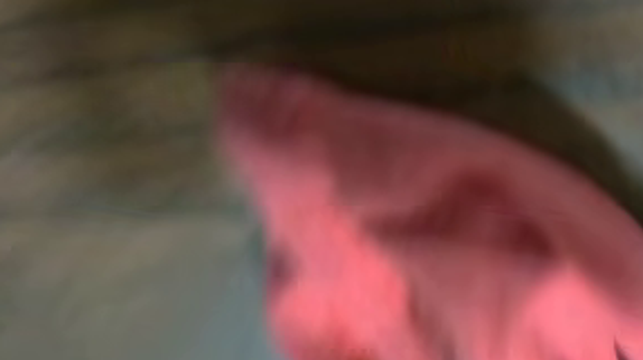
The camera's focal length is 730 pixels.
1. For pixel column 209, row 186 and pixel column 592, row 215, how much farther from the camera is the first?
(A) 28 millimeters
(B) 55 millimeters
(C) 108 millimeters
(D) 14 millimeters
(A) 28 millimeters
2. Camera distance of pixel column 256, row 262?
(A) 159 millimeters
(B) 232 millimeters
(A) 159 millimeters
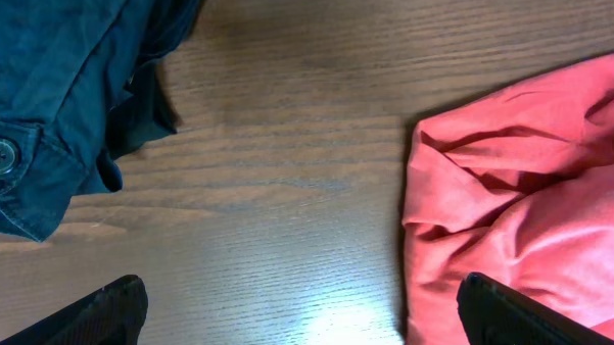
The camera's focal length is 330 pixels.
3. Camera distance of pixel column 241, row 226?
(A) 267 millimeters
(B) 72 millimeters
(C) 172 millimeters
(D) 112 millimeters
(A) 267 millimeters
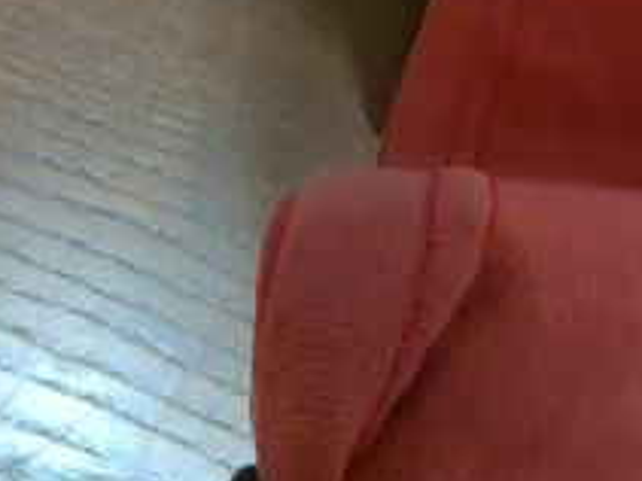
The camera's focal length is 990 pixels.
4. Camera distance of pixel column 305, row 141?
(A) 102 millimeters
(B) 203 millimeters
(B) 203 millimeters
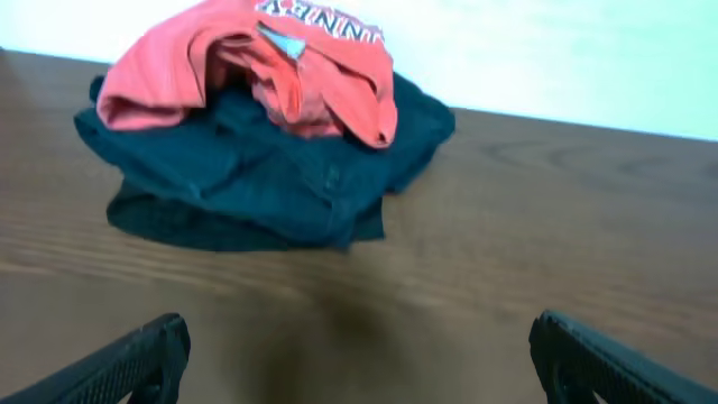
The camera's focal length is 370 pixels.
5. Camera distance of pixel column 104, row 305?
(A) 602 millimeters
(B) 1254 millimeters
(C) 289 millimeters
(C) 289 millimeters
